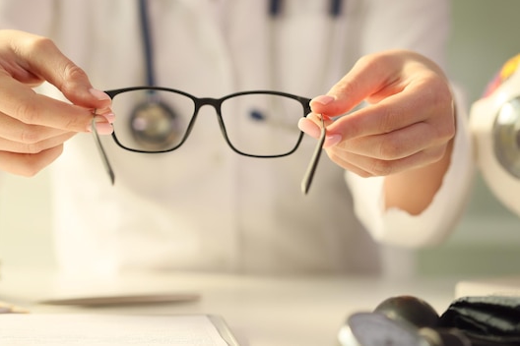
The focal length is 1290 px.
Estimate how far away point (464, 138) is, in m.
0.866
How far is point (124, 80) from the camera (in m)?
0.988
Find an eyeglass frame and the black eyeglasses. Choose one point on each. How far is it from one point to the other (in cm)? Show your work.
Eyeglass frame: at (222, 125), depth ≈ 74.9 cm
Black eyeglasses: at (233, 116), depth ≈ 97.9 cm
Difference across the image ≈ 1.4 cm
Depth difference = 97.9 - 74.9 = 23.0 cm
Distance = √(difference across the image² + depth difference²) = √(1.4² + 23.0²) = 23.0 cm
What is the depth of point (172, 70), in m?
0.986
